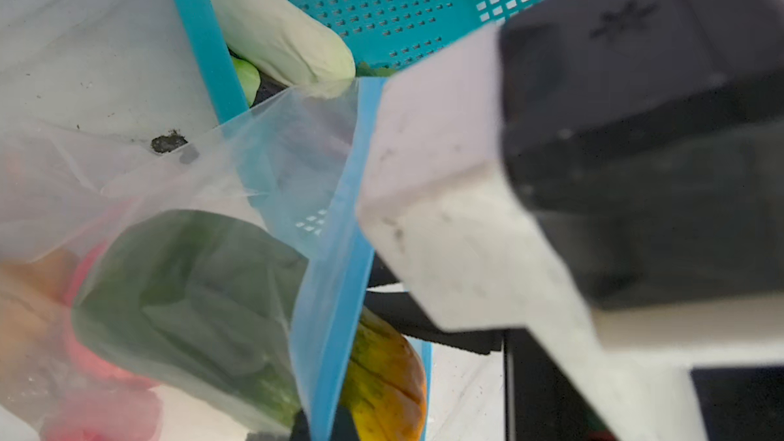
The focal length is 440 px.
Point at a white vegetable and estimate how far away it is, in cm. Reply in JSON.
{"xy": [292, 47], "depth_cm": 29.6}
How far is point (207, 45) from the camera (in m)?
0.213
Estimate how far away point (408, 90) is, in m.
0.063
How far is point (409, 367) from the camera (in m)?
0.147
